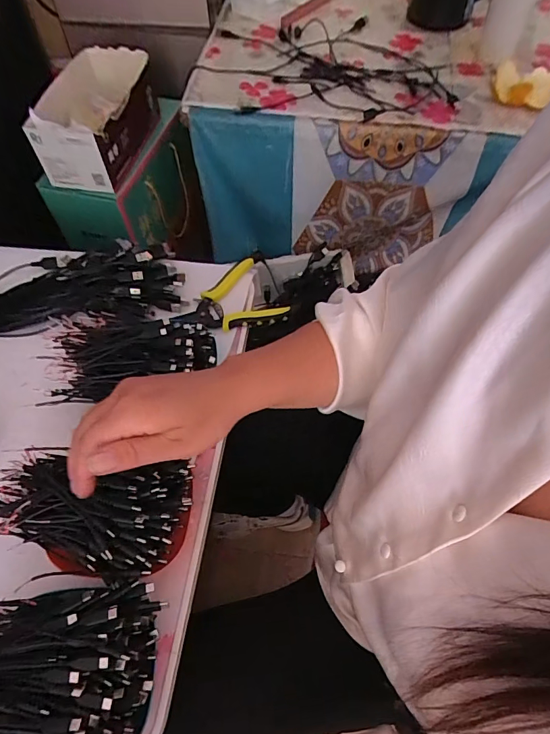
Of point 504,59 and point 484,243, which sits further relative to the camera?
point 504,59

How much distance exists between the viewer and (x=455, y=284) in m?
0.261

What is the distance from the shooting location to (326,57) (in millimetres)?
900

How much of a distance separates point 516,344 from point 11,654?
0.415 metres

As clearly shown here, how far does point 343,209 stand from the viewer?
2.924 ft

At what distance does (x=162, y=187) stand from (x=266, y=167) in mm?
221

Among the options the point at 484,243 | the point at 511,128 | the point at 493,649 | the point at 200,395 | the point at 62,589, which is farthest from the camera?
the point at 511,128

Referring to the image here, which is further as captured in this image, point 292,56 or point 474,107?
point 292,56

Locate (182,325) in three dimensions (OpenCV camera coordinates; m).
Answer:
(-0.101, -0.035, 0.470)

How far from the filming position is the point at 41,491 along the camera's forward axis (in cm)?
34.8

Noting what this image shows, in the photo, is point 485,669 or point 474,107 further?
point 474,107

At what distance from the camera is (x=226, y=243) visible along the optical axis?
960mm

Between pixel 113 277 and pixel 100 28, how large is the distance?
0.718 metres

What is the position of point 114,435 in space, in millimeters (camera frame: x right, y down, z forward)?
(-109, 51, 274)

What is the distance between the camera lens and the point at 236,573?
831mm

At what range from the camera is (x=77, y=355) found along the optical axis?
1.509 ft

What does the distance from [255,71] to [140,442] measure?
83.5 centimetres

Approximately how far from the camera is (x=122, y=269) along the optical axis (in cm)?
57.1

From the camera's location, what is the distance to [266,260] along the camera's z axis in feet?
3.041

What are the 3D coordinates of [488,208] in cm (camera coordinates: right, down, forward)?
(12.5, -8.5, 26.0)

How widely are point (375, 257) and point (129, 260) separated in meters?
0.588

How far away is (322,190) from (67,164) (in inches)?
17.73

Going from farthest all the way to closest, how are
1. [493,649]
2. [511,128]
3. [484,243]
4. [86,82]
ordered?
[86,82]
[511,128]
[484,243]
[493,649]
